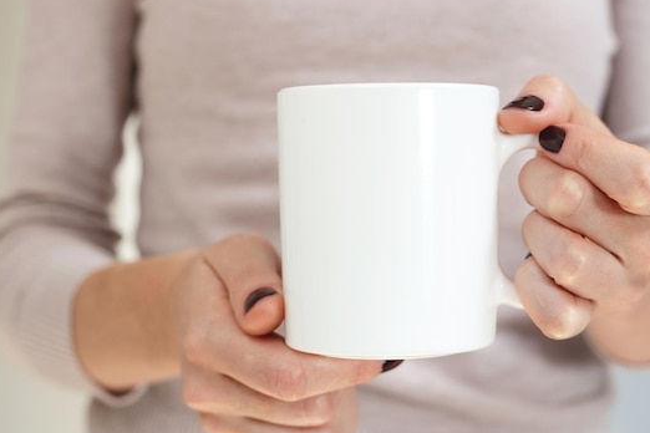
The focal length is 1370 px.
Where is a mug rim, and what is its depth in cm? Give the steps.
Position in the image: (387, 85)
Endpoints: (278, 92), (497, 87)
Span in pixels = √((497 − 278)² + (92 − 87)²) = 219 px
Actual span ≈ 7.9 cm
Depth = focal length × actual span ÷ span in pixels = 1370 × 7.9 ÷ 219 = 49.4 cm
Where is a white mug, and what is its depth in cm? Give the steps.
Position in the image: (392, 218)
Endpoints: (390, 357), (392, 83)
Span in pixels = √((392 − 390)² + (357 − 83)²) = 274 px
Actual span ≈ 10.0 cm
Depth = focal length × actual span ÷ span in pixels = 1370 × 10.0 ÷ 274 = 50.0 cm
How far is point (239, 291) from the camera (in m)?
0.545
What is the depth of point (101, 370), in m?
0.674
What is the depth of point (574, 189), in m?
0.514
